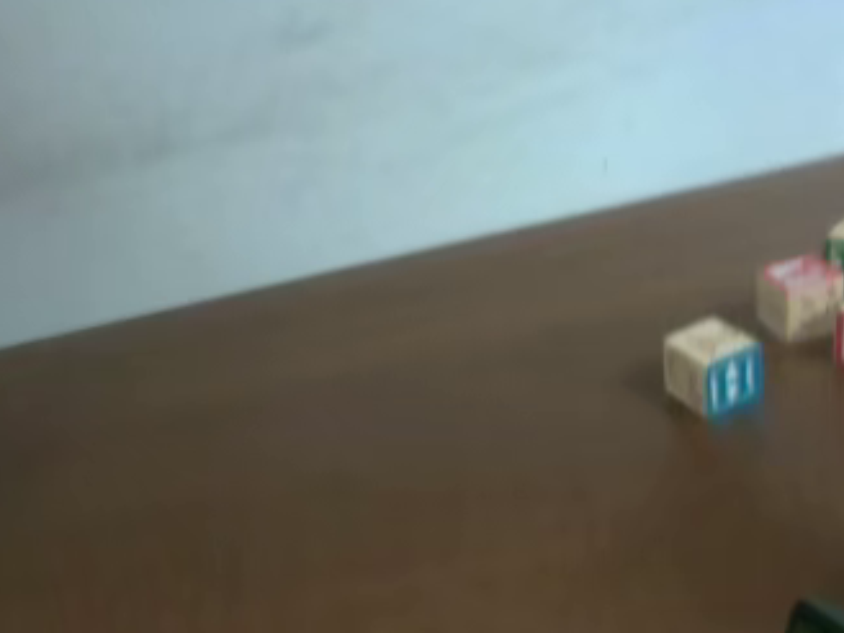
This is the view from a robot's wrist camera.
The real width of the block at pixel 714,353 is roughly 4 centimeters.
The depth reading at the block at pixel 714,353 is 38 centimeters.
